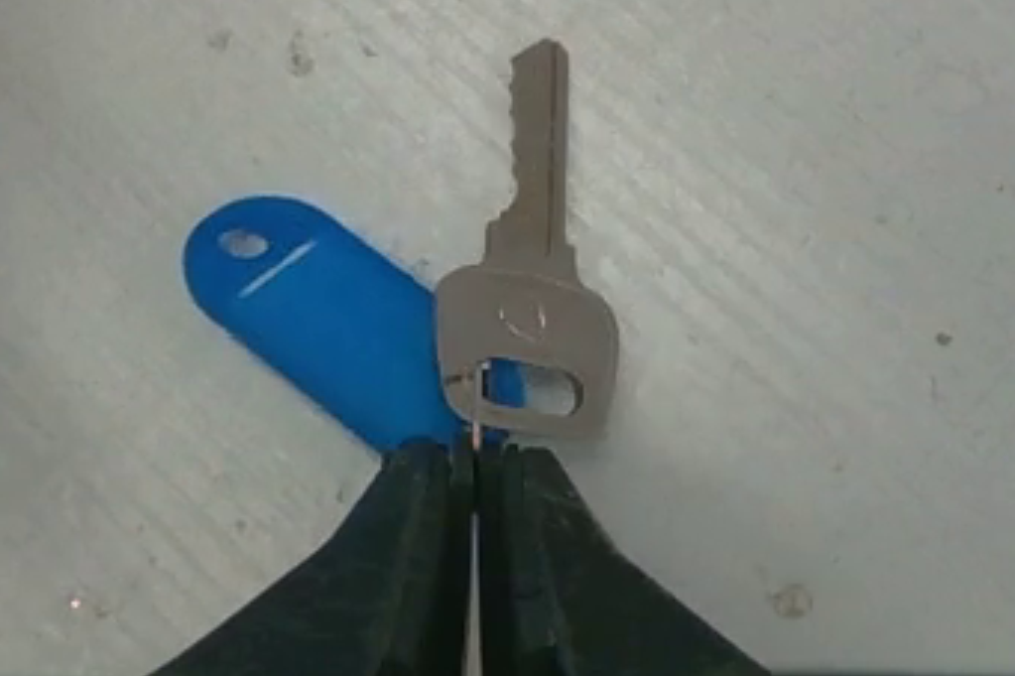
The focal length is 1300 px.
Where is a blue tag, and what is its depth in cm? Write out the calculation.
Location: (293, 284)
Endpoints: (208, 215), (448, 406)
Size in the image = √((448 − 208)² + (406 − 215)²) = 307 px
Real size ≈ 4.1 cm
Distance from the camera = focal length × real size / size in the image = 1300 × 4.1 / 307 = 17.4 cm
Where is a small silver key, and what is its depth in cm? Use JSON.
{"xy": [522, 314], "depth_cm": 16.3}
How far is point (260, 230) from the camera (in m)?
0.168
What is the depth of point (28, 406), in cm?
17.2
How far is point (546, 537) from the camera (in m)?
0.109
